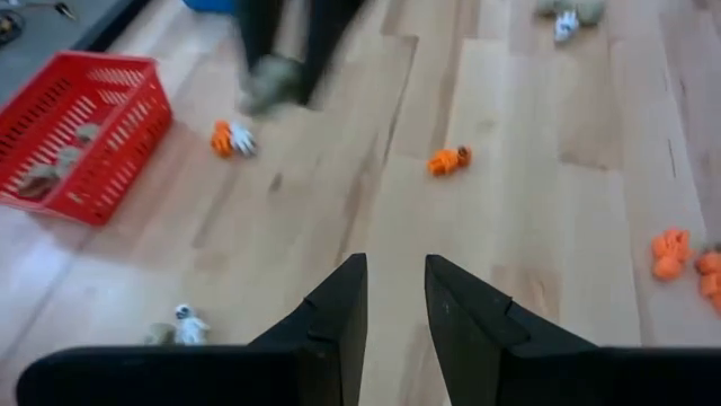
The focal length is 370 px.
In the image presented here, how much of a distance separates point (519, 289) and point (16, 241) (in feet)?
1.296

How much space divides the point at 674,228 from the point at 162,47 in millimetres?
512

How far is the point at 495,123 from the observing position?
304 mm

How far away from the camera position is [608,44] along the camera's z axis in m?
0.335

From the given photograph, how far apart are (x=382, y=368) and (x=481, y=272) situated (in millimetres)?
89

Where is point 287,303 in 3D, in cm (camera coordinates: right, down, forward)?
(-5.1, 6.6, 24.6)

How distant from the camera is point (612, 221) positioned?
0.248 meters

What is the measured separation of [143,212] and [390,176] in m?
0.206

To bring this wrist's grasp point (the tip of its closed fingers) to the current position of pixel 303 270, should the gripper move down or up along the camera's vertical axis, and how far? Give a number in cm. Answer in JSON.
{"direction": "down", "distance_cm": 2.6}

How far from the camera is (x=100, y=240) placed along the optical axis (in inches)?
11.43

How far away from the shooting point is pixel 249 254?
0.269 m

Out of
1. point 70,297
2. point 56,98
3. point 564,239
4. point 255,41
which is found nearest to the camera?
point 255,41

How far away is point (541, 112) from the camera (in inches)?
11.97

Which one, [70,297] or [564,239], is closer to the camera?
[564,239]

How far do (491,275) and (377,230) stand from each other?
0.083 m

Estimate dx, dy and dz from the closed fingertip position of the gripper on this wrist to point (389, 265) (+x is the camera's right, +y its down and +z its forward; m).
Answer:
(0.007, 0.022, 0.142)

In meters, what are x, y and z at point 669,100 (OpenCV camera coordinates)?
(0.249, -0.086, 0.294)

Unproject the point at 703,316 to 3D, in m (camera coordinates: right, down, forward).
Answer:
(0.200, 0.065, 0.212)

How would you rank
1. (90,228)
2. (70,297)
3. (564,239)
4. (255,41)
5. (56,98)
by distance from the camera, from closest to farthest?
(255,41), (564,239), (70,297), (90,228), (56,98)

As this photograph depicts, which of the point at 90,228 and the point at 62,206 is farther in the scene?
the point at 90,228

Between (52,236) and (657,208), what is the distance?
0.463 m

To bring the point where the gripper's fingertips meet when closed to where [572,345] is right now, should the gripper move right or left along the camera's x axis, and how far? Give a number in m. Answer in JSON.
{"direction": "right", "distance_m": 0.023}

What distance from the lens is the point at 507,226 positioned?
25.6 centimetres

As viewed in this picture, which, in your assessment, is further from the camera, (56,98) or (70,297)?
(56,98)

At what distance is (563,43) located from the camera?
34.3 cm

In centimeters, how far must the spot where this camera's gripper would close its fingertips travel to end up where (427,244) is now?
15.1

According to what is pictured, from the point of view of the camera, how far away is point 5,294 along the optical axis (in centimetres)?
27.5
